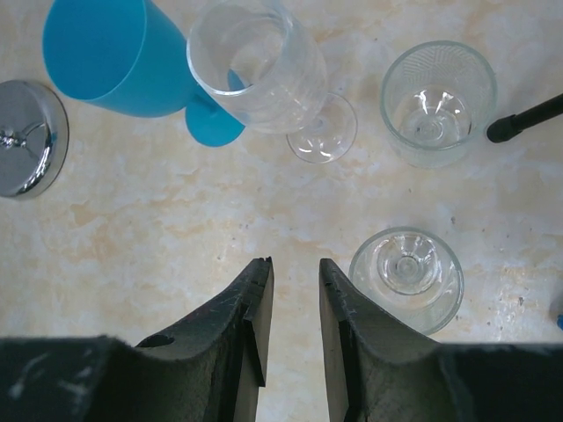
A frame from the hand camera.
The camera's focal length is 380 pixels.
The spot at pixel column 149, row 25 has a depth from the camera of twenty-four centimetres.
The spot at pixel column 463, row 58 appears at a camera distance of twenty-three centimetres.
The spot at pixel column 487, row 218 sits thirty-one centimetres from the camera.
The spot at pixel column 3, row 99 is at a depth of forty-eight centimetres.
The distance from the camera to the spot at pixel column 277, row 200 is thirty-eight centimetres.
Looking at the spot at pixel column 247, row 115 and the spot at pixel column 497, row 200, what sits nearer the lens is the spot at pixel column 247, row 115.
